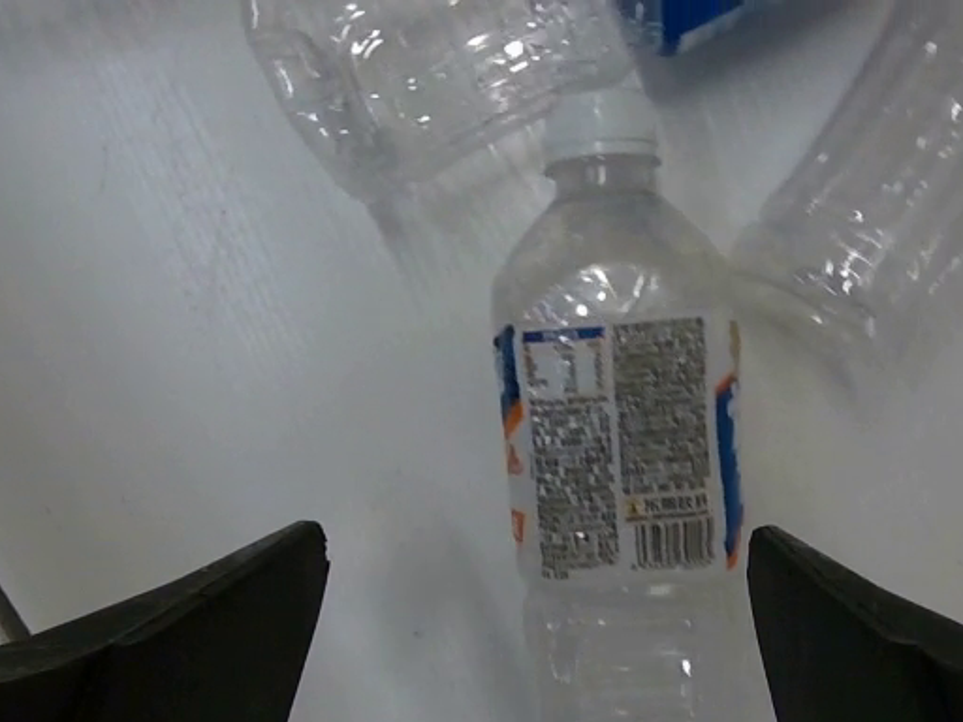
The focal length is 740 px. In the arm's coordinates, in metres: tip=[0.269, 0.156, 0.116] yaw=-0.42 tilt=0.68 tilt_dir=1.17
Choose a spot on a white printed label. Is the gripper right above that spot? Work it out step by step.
White printed label: at (617, 408)
Spot straight below the gripper: (543, 487)
Error right in the picture ≈ 0.019 m
Error up in the picture ≈ 0.021 m
Picture right, in the arm's axes = (cos(yaw), sin(yaw)) = (cos(-0.42), sin(-0.42)) = (0.913, -0.408)
Picture up, in the arm's axes = (-sin(yaw), cos(yaw)) = (0.408, 0.913)
Move = error right × picture right + error up × picture up = 0.019 × (0.913, -0.408) + 0.021 × (0.408, 0.913) = (0.026, 0.011) m
Goal = tip + move = (0.269, 0.156) + (0.026, 0.011) = (0.295, 0.167) m
Distance to move = √(0.026² + 0.011²) = 0.028 m
Lined up (within 0.02 m)? 0.028 ≥ 0.02, so no
